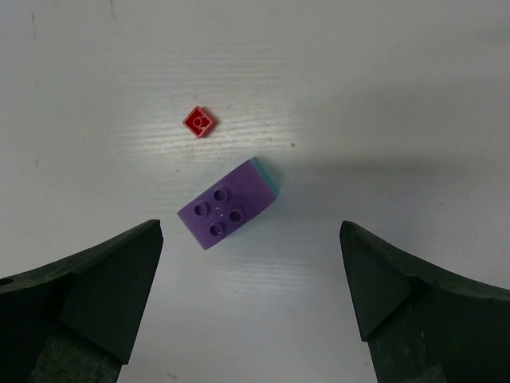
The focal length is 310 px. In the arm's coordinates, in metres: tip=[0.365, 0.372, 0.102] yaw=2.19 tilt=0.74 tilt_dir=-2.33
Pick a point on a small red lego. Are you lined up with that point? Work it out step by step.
Small red lego: pixel (199, 121)
Spot straight below the gripper: (266, 208)
Gap right in the image ≈ -0.052 m
Gap up in the image ≈ 0.055 m
Image right, in the arm's axes = (cos(yaw), sin(yaw)) = (cos(2.19), sin(2.19)) = (-0.580, 0.814)
Image up, in the arm's axes = (-sin(yaw), cos(yaw)) = (-0.814, -0.580)
Move = gap right · image right + gap up · image up = -0.052 · (-0.580, 0.814) + 0.055 · (-0.814, -0.580) = (-0.015, -0.074) m
New position = tip + move = (0.365, 0.372) + (-0.015, -0.074) = (0.350, 0.298) m
Length of the move = √((-0.015)² + (-0.074)²) = 0.076 m
Lined up (within 0.02 m)? 0.076 ≥ 0.02, so no
